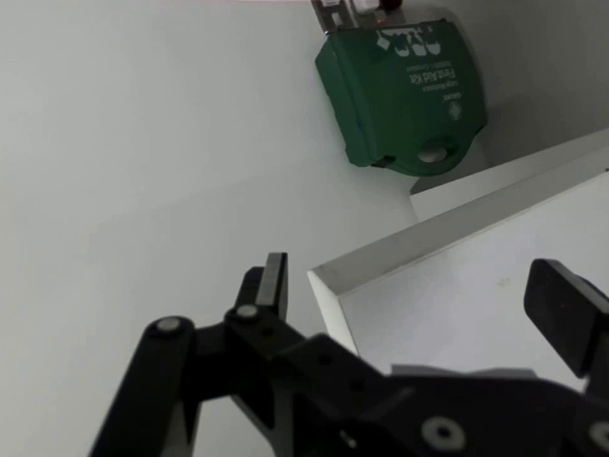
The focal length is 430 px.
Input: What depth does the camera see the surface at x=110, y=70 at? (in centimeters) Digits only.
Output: 71.8
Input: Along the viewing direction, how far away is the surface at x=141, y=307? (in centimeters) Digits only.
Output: 68.5
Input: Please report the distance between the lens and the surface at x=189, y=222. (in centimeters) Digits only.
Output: 73.4
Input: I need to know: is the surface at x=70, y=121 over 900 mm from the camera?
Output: No
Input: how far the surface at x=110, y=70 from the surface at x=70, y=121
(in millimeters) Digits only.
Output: 110
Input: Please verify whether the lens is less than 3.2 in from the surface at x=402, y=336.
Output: No
